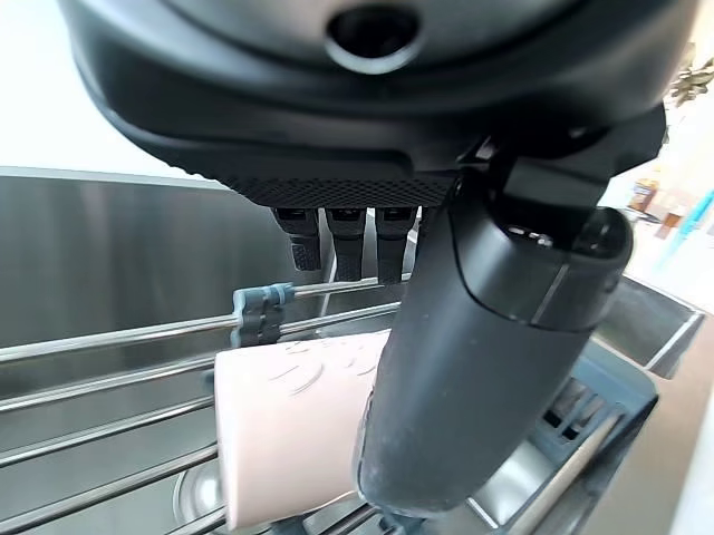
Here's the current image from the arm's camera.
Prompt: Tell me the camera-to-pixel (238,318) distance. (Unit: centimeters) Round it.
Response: About 20 cm.

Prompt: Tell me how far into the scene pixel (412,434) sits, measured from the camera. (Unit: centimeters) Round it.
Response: About 7 cm.

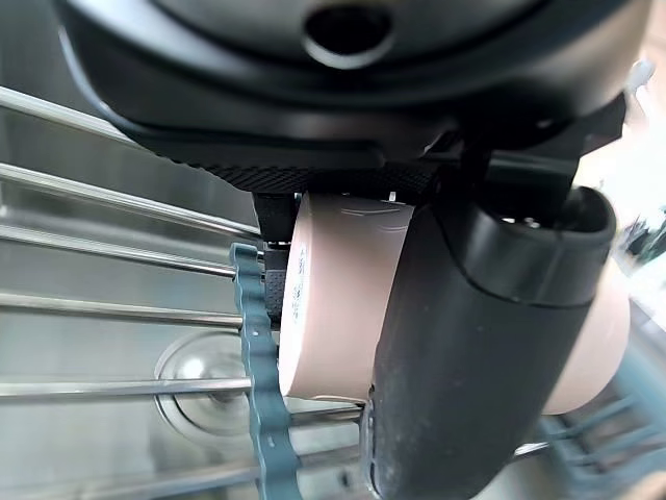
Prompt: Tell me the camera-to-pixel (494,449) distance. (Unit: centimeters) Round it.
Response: About 6 cm.

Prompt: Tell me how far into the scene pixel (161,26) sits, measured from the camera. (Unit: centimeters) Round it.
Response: About 4 cm.

